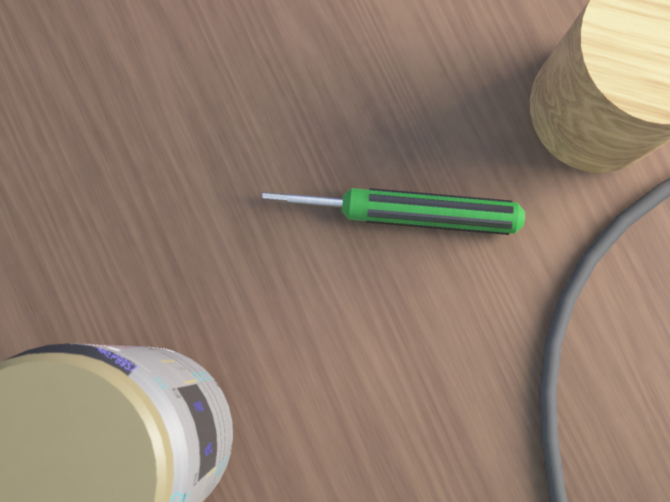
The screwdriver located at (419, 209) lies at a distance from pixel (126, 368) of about 5.9 inches.
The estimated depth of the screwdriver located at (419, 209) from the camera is 14.4 inches.
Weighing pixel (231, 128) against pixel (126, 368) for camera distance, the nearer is pixel (126, 368).
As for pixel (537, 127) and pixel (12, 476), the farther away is pixel (537, 127).
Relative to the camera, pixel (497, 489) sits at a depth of 14.4 inches.
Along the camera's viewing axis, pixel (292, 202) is 14.6 inches out.
